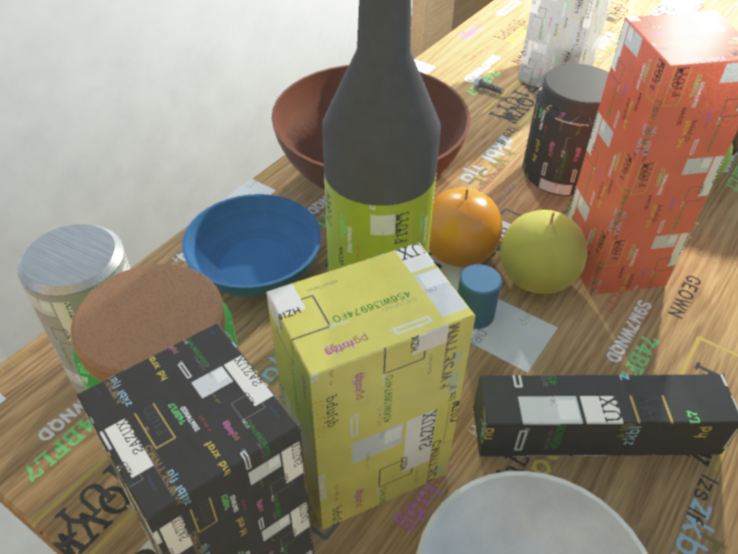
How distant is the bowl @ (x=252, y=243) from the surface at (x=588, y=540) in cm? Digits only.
37

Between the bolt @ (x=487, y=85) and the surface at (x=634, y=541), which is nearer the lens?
surface at (x=634, y=541)

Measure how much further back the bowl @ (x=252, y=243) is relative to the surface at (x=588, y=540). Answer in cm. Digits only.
21

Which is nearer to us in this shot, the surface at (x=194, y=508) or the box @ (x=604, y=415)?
surface at (x=194, y=508)

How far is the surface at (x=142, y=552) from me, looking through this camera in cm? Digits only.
44

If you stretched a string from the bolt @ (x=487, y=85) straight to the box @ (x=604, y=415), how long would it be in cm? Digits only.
48

